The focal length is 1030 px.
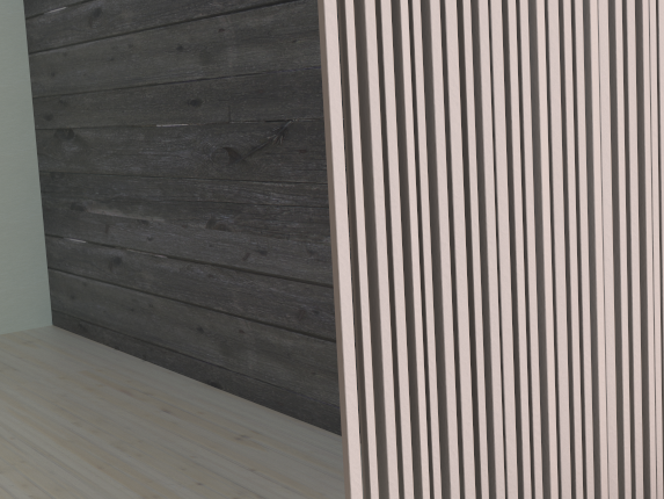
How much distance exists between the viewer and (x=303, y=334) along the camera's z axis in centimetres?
317

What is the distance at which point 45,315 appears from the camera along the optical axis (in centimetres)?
481

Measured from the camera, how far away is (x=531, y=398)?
5.26 feet

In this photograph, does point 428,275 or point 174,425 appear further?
point 174,425

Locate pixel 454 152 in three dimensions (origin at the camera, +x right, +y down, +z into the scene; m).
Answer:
(0.17, -0.14, 1.45)

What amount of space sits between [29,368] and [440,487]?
2894 mm

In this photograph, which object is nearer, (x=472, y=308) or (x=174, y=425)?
(x=472, y=308)

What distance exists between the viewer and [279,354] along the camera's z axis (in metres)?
3.29

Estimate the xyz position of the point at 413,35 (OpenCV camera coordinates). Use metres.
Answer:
(0.11, -0.29, 1.40)

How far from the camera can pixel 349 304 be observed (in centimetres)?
136

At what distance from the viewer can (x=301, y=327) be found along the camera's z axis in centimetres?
317

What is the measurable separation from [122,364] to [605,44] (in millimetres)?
2816

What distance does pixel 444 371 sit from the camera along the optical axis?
1486 millimetres

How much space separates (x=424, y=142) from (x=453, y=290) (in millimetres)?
228

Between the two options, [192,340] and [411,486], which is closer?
[411,486]

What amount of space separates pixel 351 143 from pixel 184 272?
2445 millimetres

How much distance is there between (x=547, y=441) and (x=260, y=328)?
5.97 ft

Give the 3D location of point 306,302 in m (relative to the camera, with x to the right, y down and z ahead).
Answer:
(-0.08, 0.16, 3.13)

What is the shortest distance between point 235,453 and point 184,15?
4.90ft

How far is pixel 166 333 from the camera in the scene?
390 cm

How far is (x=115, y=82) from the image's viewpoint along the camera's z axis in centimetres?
396

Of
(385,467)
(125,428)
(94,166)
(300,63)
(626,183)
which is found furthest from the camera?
(94,166)

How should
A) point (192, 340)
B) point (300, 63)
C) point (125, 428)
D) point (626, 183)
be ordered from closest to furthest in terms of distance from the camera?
1. point (626, 183)
2. point (300, 63)
3. point (125, 428)
4. point (192, 340)
